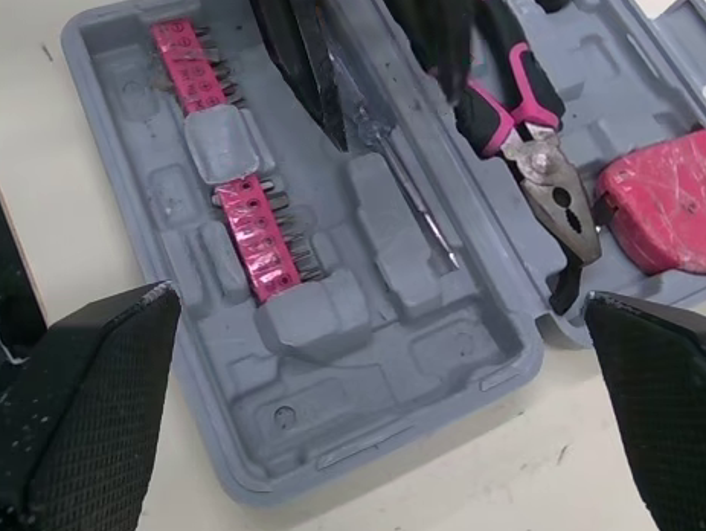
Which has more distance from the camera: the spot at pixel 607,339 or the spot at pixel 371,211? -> spot at pixel 371,211
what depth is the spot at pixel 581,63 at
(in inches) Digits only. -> 10.6
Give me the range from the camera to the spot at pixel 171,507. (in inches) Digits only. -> 7.6
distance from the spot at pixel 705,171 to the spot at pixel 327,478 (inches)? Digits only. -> 7.8
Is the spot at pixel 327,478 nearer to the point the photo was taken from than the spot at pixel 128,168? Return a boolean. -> true
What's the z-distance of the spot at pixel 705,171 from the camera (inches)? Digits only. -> 9.8
